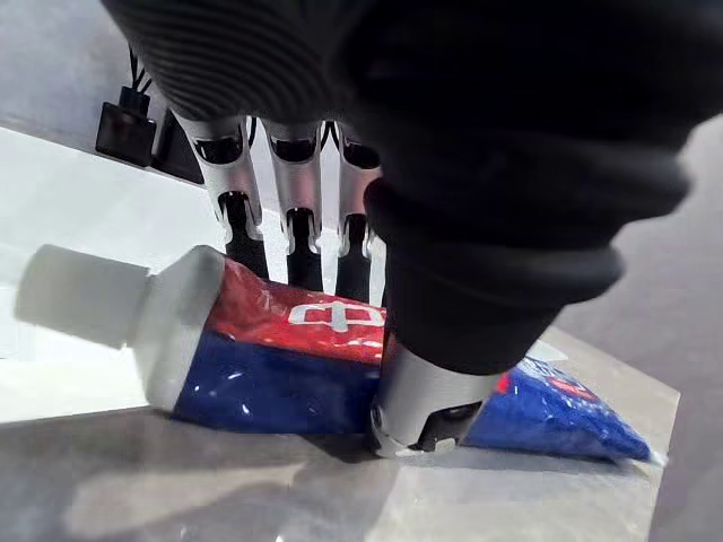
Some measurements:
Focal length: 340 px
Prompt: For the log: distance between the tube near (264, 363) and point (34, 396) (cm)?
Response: 6.7 cm

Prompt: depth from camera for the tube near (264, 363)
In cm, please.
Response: 10.3 cm

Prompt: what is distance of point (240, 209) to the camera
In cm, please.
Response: 14.2 cm

